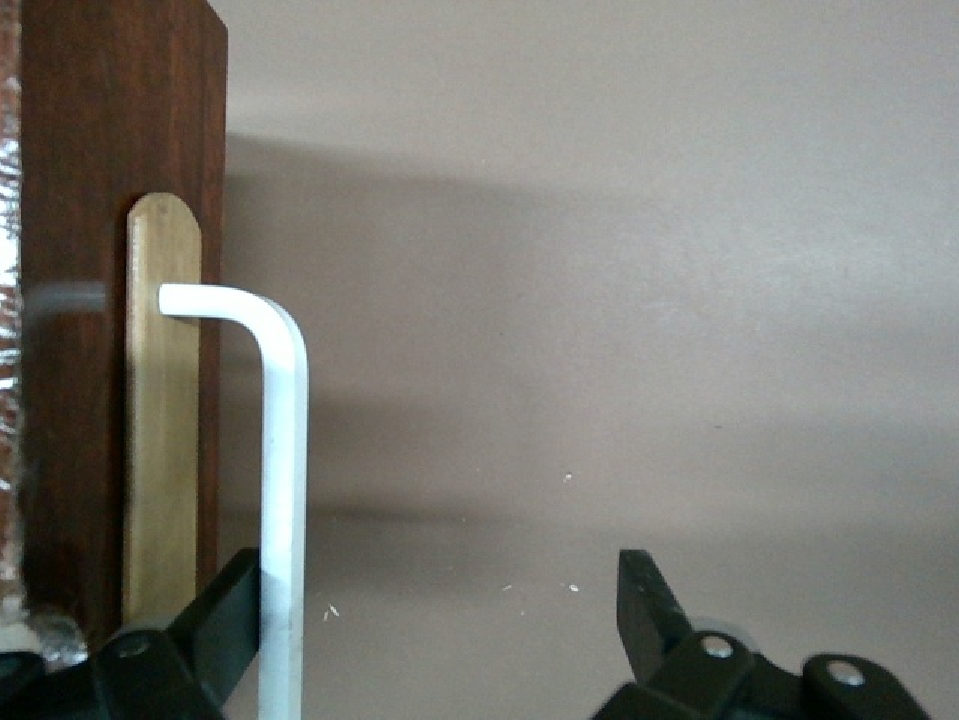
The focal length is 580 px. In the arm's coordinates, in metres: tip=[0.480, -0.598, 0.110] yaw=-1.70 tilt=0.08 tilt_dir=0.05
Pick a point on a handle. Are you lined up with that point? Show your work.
Handle: at (280, 495)
Spot straight below the gripper: (467, 492)
Error right in the image: about -0.035 m
Error up in the image: about 0.034 m
Image right, in the arm's axes = (cos(yaw), sin(yaw)) = (cos(-1.70), sin(-1.70)) = (-0.129, -0.992)
Image up, in the arm's axes = (-sin(yaw), cos(yaw)) = (0.992, -0.129)
Move = error right * image right + error up * image up = -0.035 * (-0.129, -0.992) + 0.034 * (0.992, -0.129) = (0.038, 0.030) m
New position = tip + move = (0.480, -0.598) + (0.038, 0.030) = (0.518, -0.568) m
Distance to move = sqrt(0.038^2 + 0.030^2) = 0.048 m
Lined up (within 0.02 m)? 0.048 >= 0.02, so no
